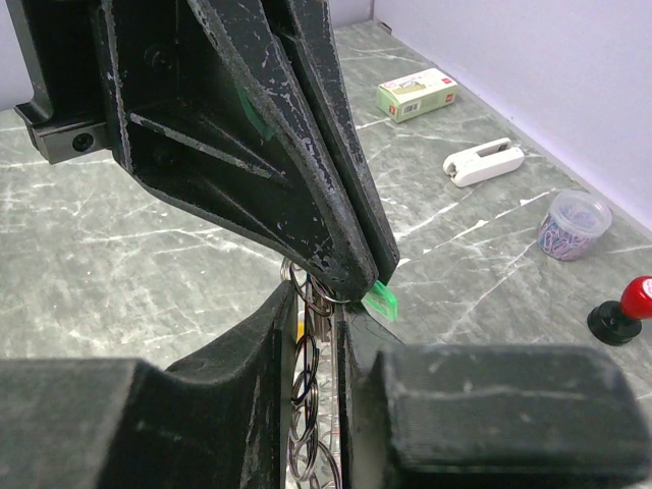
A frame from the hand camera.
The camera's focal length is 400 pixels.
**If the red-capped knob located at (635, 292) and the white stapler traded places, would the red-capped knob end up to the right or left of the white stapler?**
Left

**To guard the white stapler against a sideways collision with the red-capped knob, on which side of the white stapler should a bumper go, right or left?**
Right

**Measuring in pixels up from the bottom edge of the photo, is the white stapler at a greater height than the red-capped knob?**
Yes

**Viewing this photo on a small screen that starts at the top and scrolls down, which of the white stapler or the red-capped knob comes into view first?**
The white stapler

